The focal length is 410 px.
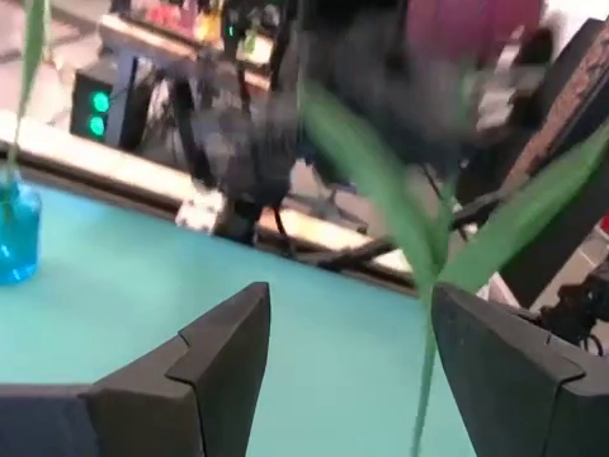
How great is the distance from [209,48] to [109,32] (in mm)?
334

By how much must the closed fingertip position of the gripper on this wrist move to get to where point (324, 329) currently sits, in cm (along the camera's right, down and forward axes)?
(1.2, 10.9, 41.7)

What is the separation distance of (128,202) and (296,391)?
35.0 centimetres

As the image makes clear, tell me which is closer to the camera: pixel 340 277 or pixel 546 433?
pixel 546 433

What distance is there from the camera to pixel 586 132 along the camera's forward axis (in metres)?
0.50

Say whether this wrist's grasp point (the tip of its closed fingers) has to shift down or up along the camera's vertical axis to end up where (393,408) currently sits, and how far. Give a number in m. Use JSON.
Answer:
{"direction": "down", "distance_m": 0.186}

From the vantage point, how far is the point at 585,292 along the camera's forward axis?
65.2cm

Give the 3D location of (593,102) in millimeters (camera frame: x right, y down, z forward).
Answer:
(353, -154, 486)

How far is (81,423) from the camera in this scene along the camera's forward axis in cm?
3.6

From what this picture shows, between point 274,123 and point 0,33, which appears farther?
point 0,33

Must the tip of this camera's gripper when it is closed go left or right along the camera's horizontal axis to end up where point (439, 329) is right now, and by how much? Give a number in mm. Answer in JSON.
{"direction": "right", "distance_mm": 20}

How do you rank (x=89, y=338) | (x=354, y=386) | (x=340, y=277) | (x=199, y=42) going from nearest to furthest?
1. (x=89, y=338)
2. (x=354, y=386)
3. (x=340, y=277)
4. (x=199, y=42)

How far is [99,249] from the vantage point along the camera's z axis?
500mm

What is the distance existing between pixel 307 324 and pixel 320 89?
0.39 meters

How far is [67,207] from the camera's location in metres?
0.54

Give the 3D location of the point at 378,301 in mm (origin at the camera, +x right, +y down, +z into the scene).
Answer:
(111, 109, 609)

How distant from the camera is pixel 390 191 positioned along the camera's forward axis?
15.6cm

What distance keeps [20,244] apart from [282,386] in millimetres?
299

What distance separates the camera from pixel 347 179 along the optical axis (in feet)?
0.57

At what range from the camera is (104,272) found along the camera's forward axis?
0.47m

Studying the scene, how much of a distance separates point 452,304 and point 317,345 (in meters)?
0.42

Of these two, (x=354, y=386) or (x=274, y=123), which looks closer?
(x=274, y=123)

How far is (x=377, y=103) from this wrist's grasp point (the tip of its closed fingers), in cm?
8.6

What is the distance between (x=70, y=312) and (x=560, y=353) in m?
0.45

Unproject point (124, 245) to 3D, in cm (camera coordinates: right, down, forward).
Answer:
(-22.4, 2.1, 51.9)

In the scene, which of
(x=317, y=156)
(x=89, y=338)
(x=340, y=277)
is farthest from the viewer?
(x=340, y=277)

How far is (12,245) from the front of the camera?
406 mm
